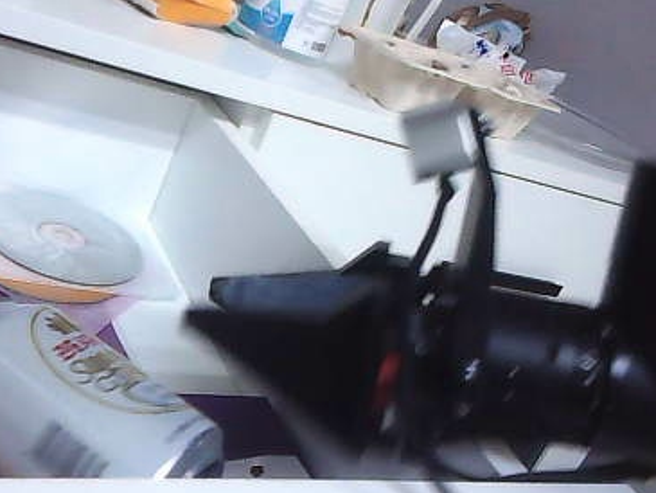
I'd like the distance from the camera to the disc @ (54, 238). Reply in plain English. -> The depth is 22.0 inches.
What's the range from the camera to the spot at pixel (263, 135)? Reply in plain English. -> 23.4 inches or so.
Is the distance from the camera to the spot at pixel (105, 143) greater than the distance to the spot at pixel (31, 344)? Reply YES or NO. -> YES
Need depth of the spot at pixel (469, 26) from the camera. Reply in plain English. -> Looks like 45.2 inches.
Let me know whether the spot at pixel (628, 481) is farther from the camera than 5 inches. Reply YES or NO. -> YES
